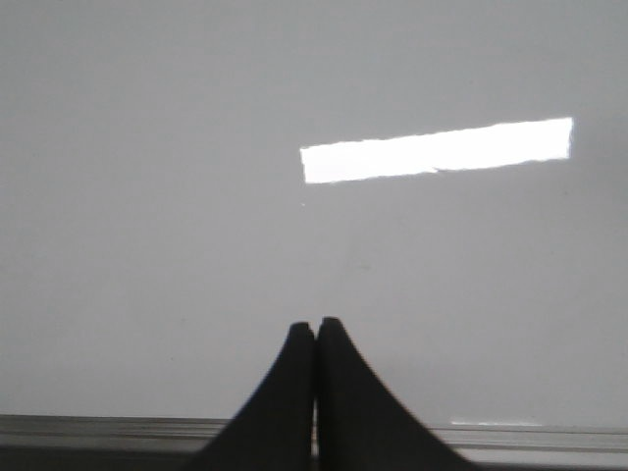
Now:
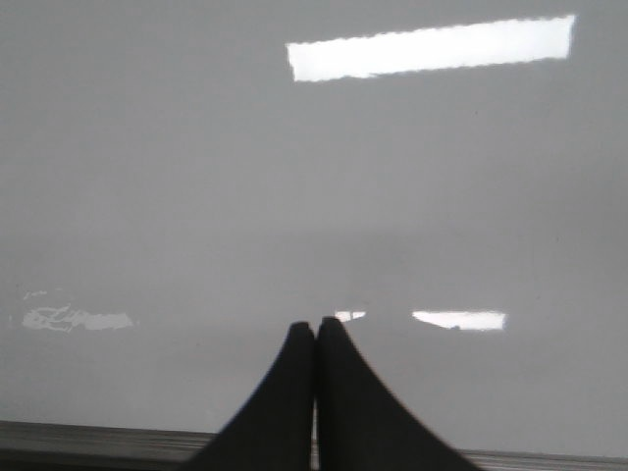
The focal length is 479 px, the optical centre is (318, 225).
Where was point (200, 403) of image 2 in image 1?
[182, 382]
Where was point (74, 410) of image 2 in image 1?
[43, 396]
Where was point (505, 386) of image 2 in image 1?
[522, 349]
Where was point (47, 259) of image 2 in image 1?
[39, 236]
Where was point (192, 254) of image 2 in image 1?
[185, 223]
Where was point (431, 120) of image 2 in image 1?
[425, 87]
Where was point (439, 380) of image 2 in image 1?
[447, 345]
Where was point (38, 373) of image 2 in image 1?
[12, 355]
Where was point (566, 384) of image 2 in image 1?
[591, 344]
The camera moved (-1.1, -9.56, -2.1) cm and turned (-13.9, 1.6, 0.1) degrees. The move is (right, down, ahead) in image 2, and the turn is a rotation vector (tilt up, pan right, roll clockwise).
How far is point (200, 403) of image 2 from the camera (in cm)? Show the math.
Match in image 1: (182, 382)
Lens distortion: small
Without the rotation = (182, 382) rotated by (13.9, -1.6, -0.1) degrees = (174, 262)
Disparity in y = 262 - 403 = -141 px
Pixels from centre = 262 - 225 = 37 px
Depth = (focal length · move down - pixels from centre · move ahead) / disparity = (479 · (-9.56) - 37 · (-2.1)) / (-141) = (-4579.24 - (-77.7)) / (-141) = -4501.54 / (-141) = 31.9 cm
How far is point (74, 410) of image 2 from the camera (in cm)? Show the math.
Match in image 1: (43, 396)
Lens distortion: small
Without the rotation = (43, 396) rotated by (13.9, -1.6, -0.1) degrees = (41, 275)
Disparity in y = 275 - 410 = -135 px
Pixels from centre = 275 - 225 = 50 px
Depth = (focal length · move down - pixels from centre · move ahead) / disparity = (479 · (-9.56) - 50 · (-2.1)) / (-135) = (-4579.24 - (-105)) / (-135) = -4474.24 / (-135) = 33.1 cm
